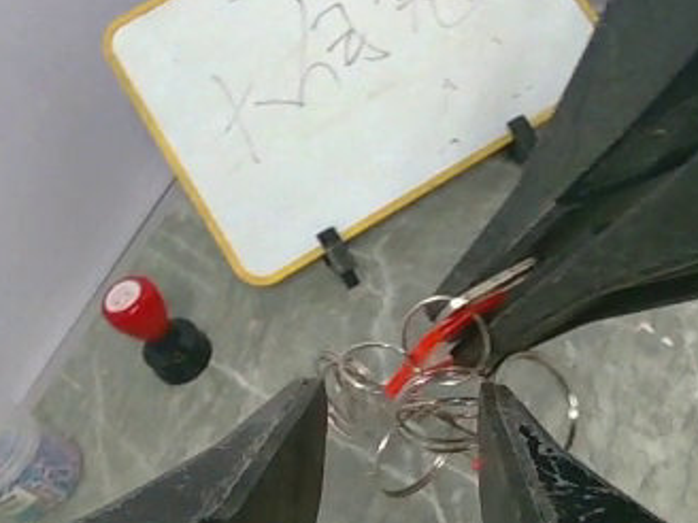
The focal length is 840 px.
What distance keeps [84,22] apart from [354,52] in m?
0.206

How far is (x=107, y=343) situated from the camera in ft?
1.999

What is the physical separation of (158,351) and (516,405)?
1.462 ft

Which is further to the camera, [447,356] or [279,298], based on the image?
[279,298]

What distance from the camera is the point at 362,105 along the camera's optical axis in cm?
56.9

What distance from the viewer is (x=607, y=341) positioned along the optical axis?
0.463 metres

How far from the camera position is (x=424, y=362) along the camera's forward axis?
0.165 meters

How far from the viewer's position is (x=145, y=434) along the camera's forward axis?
54.4 cm

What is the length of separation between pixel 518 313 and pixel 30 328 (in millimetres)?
550

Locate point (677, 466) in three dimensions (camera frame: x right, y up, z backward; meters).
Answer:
(0.166, -0.104, -0.402)

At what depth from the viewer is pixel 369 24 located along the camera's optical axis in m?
0.579

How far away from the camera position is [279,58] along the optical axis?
57.8cm

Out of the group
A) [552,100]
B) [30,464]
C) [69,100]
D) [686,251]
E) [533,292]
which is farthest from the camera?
[69,100]

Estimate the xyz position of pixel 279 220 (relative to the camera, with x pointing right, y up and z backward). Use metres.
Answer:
(-0.044, 0.027, -0.558)

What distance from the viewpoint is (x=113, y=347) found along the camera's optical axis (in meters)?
0.604

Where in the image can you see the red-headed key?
(437,334)

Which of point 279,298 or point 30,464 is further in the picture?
point 279,298

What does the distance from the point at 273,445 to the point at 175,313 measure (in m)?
0.505
